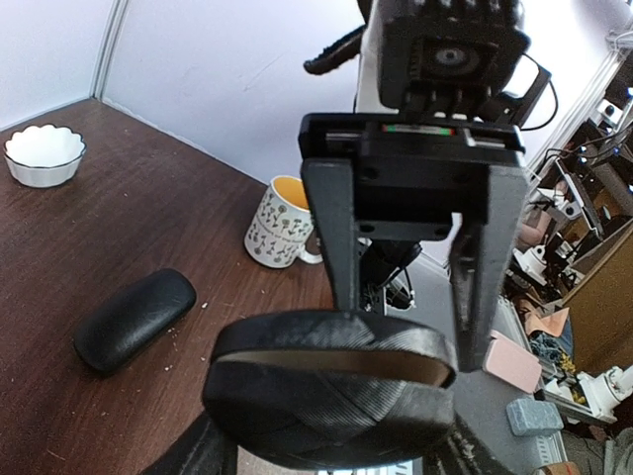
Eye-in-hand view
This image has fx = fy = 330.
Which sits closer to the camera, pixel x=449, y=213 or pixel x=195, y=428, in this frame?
pixel x=195, y=428

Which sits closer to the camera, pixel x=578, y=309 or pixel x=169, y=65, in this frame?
pixel x=169, y=65

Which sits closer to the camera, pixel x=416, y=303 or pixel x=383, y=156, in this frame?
pixel x=383, y=156

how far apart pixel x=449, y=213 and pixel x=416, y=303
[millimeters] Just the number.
501

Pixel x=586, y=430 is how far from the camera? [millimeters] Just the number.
630

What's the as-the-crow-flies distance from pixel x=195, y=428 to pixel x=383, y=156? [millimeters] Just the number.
114

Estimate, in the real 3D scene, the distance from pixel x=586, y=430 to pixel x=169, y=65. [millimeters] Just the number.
1419

